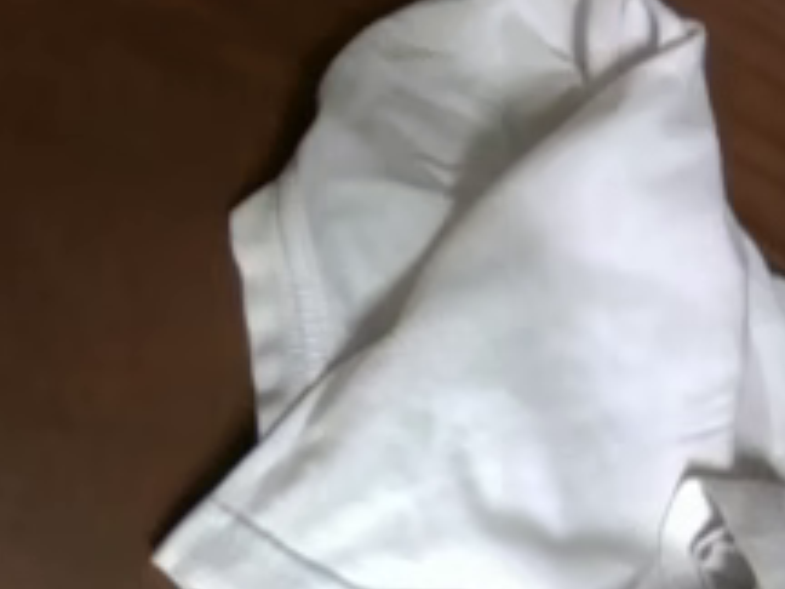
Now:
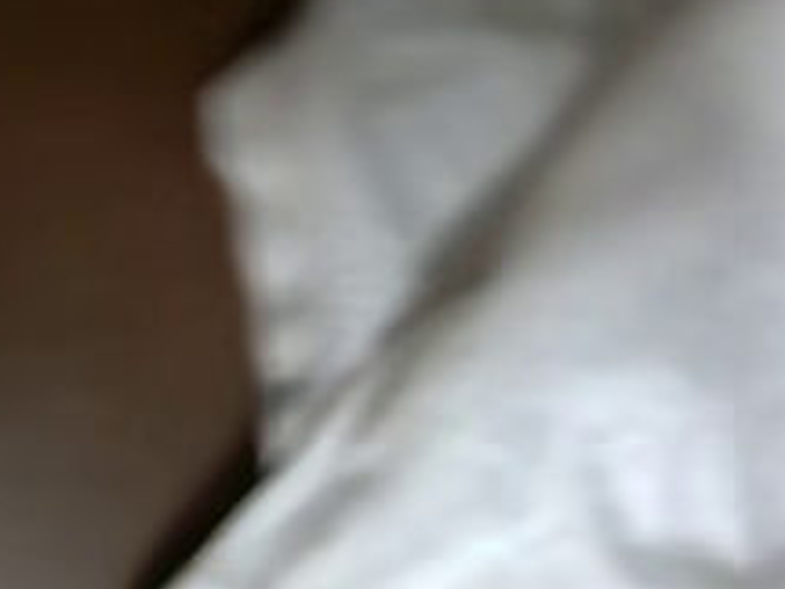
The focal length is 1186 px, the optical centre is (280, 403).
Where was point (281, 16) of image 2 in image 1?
[278, 173]
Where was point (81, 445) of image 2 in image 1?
[136, 422]
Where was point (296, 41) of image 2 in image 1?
[284, 184]
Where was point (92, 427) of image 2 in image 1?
[144, 411]
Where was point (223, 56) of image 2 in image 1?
[243, 195]
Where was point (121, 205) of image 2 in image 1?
[171, 274]
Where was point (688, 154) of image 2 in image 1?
[513, 265]
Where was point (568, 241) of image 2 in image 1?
[442, 311]
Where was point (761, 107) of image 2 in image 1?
[554, 238]
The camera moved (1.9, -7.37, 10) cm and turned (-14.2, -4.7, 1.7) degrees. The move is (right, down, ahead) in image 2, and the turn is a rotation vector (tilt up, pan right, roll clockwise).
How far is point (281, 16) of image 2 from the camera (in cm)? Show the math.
Same point in image 1: (278, 173)
Lens distortion: small
Without the rotation = (278, 173) rotated by (14.2, 4.7, -1.7) degrees = (368, -157)
Parallax in y = -157 - 16 = -173 px
Pixels from centre = -157 - 403 = -560 px
Depth = (focal length × move down - pixels from centre × move ahead) / parallax = (1186 × (-7.37) - (-560) × 10) / (-173) = (-8740.82 - (-5600)) / (-173) = -3140.82 / (-173) = 18.2 cm
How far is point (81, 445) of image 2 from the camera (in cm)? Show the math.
Same point in image 1: (136, 422)
Lens distortion: small
Without the rotation = (136, 422) rotated by (14.2, 4.7, -1.7) degrees = (228, 127)
Parallax in y = 127 - 445 = -318 px
Pixels from centre = 127 - 403 = -276 px
Depth = (focal length × move down - pixels from centre × move ahead) / parallax = (1186 × (-7.37) - (-276) × 10) / (-318) = (-8740.82 - (-2760)) / (-318) = -5980.82 / (-318) = 18.8 cm
